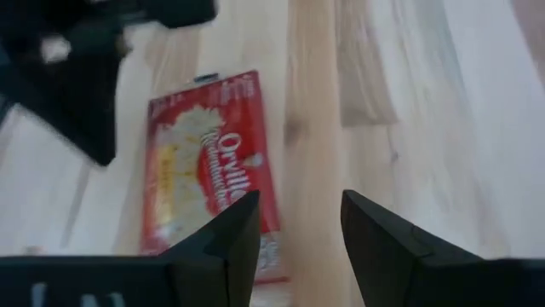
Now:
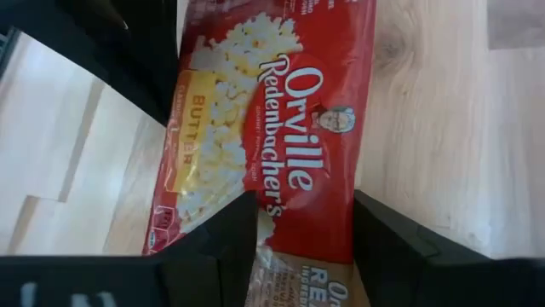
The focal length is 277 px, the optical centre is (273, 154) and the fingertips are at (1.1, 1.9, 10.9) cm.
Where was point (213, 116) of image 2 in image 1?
[176, 171]
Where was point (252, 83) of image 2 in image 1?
[198, 147]
